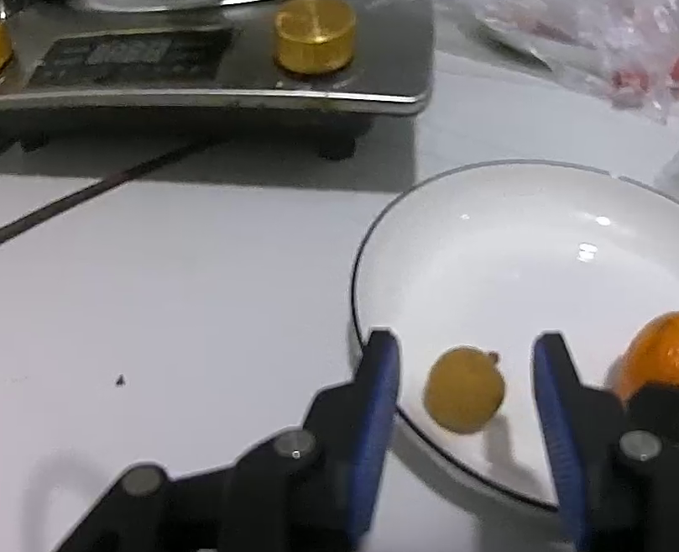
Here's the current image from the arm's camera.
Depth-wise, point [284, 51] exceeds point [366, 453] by 130 millimetres.
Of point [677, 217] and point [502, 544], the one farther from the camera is point [677, 217].
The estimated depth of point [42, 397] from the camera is 179 millimetres.
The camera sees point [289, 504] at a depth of 72 millimetres.
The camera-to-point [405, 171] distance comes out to 285 millimetres.
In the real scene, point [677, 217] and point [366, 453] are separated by 205 millimetres, point to point.
